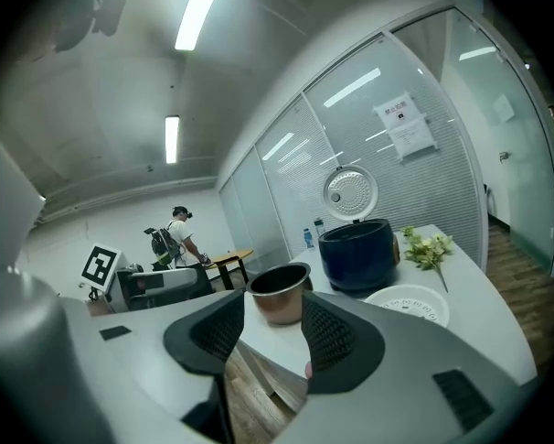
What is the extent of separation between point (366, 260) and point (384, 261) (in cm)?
6.3

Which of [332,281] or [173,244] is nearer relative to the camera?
[332,281]

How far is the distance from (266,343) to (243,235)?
9.647ft

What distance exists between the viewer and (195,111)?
196.0 centimetres

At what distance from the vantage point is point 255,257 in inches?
116.70

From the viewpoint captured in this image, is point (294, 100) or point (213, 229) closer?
point (294, 100)

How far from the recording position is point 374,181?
0.52 m

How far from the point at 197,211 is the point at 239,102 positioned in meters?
2.79

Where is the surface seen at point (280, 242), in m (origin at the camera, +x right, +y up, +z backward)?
(0.052, -0.325, -2.207)

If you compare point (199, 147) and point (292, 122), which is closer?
point (292, 122)

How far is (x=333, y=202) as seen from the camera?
66.9cm

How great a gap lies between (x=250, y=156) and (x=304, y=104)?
1.25 meters

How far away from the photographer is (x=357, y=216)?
0.59 meters

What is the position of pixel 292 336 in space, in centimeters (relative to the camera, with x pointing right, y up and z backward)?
(5.0, -32.9, -33.0)

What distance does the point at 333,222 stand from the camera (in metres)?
1.44

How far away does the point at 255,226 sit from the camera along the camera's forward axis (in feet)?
8.72

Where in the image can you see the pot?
(278, 289)

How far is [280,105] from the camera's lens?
150.8 centimetres
